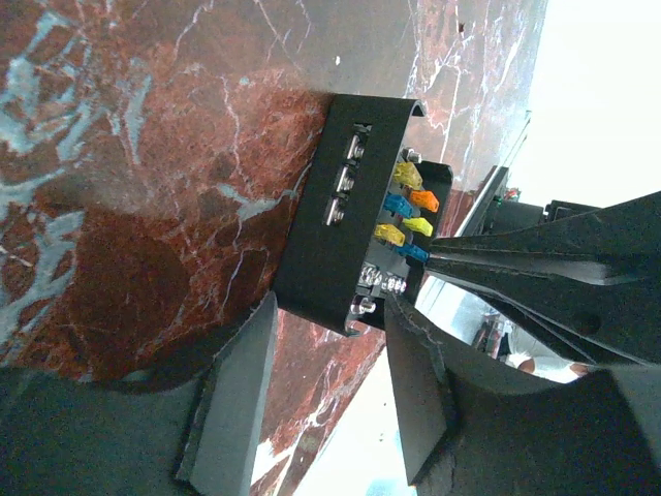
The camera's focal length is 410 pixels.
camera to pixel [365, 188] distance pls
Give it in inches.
It's about 5.5 in away.
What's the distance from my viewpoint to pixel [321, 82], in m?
Looks like 0.145 m.
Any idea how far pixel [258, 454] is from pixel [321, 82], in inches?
My estimate is 6.1 in.
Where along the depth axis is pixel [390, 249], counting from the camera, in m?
I'd estimate 0.176 m.
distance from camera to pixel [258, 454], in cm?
That's 17.5 cm.
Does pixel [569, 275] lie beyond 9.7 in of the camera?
No
